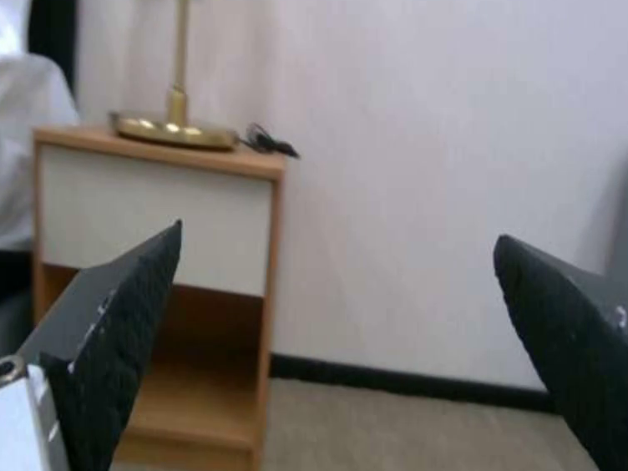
[INFO] the surface at [239, 349] z distance from camera: 958 millimeters
[INFO] Distance (the nightstand @ [219, 235], the surface at [266, 274]): 89 millimeters
[INFO] less depth (the nightstand @ [219, 235] vs the surface at [320, 7]): the nightstand @ [219, 235]
[INFO] nearest pick (the surface at [266, 274], the surface at [281, 7]): the surface at [266, 274]
[INFO] the surface at [308, 218] observed depth: 994 millimeters
[INFO] the surface at [475, 321] depth (from camera): 1047 millimeters
